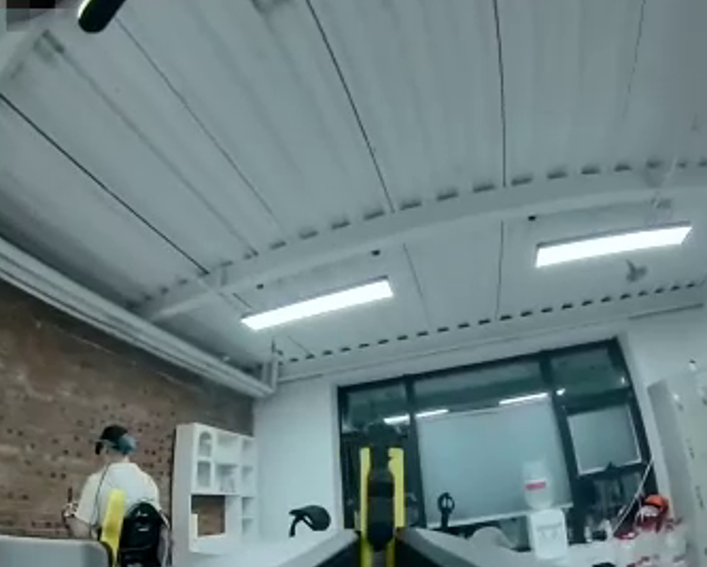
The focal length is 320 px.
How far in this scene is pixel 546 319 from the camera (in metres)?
3.133

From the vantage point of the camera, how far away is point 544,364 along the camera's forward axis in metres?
3.242

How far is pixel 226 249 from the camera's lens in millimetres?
2321

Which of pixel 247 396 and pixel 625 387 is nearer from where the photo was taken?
pixel 625 387

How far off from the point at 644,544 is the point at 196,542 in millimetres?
4038

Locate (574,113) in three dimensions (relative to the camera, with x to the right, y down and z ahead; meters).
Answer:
(1.138, -0.983, 1.497)

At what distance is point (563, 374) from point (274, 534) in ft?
12.562

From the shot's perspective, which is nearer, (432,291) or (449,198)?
(449,198)

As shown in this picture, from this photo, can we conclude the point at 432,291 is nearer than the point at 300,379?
Yes

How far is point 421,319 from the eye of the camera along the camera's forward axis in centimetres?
330.1

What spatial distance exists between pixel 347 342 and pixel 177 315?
183.1 cm

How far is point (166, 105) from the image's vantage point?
145.8 centimetres

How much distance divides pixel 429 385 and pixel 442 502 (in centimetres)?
145.7

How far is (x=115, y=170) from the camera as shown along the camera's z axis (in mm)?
1689

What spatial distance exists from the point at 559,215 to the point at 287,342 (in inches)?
114.87

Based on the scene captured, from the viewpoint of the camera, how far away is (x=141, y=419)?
2.412 metres

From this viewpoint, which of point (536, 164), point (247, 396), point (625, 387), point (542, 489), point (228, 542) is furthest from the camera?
point (247, 396)

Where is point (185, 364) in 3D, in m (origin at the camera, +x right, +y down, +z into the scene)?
(-1.710, 0.740, 2.995)

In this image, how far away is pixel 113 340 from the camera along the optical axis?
2.474 metres

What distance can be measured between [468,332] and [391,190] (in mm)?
2054

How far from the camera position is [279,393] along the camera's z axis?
389.2 cm

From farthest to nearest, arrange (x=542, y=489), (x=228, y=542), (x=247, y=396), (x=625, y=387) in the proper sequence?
(x=247, y=396) → (x=625, y=387) → (x=228, y=542) → (x=542, y=489)

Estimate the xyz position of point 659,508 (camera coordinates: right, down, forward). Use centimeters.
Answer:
(288.5, 189.1, 171.5)
